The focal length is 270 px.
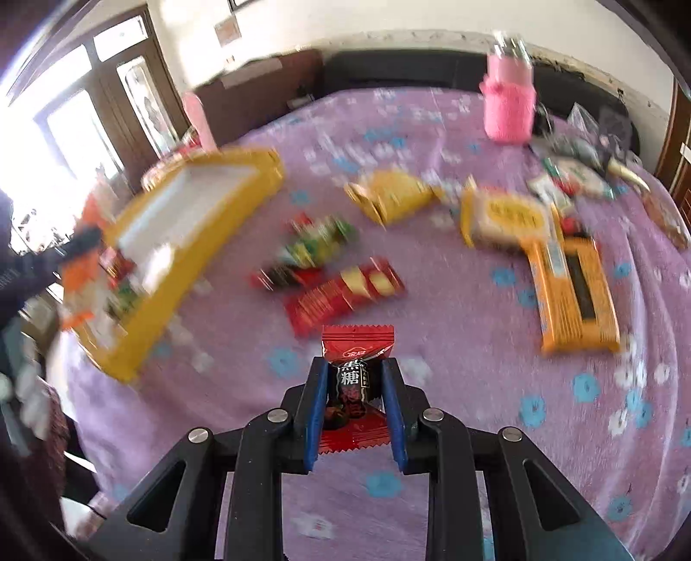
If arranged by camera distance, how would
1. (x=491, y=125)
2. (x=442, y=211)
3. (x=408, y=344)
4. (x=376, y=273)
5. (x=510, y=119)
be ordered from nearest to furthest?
(x=408, y=344), (x=376, y=273), (x=442, y=211), (x=510, y=119), (x=491, y=125)

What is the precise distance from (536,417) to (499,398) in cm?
3.0

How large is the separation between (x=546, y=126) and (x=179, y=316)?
23.48 inches

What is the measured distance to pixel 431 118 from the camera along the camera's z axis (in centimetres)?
39.2

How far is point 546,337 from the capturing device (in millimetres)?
141

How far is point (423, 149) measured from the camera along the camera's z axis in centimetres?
29.9

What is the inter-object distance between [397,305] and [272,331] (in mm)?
94

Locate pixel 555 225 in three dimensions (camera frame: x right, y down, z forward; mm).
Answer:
(188, -67, 188)

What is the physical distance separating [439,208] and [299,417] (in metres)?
0.227

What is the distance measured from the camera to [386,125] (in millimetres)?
385

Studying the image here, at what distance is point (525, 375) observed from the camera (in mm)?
141

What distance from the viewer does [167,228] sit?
29.8 centimetres

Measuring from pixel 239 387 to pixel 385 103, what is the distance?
0.599m

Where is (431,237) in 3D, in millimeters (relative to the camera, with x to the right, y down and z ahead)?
(68, -51, 218)

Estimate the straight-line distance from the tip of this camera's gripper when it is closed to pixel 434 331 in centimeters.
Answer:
6.9

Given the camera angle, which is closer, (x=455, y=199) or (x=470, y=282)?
(x=470, y=282)

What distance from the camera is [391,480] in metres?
0.121

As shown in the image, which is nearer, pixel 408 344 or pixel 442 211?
pixel 408 344

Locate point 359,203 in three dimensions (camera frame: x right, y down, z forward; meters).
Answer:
(0.007, -0.087, 0.240)

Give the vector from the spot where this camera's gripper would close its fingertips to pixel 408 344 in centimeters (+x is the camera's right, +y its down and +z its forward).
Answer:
(3.5, -0.5, 4.0)

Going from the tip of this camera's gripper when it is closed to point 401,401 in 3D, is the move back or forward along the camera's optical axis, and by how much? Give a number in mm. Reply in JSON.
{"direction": "back", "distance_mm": 43}

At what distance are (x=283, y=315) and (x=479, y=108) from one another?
549mm

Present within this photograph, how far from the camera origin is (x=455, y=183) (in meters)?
0.256

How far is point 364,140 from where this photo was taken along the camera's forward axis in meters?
0.323

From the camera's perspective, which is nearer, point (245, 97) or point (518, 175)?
point (518, 175)

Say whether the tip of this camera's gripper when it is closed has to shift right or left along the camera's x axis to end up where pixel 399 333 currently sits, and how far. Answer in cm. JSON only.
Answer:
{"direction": "right", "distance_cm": 3.0}

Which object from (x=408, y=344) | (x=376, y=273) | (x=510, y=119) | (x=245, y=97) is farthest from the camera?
(x=245, y=97)
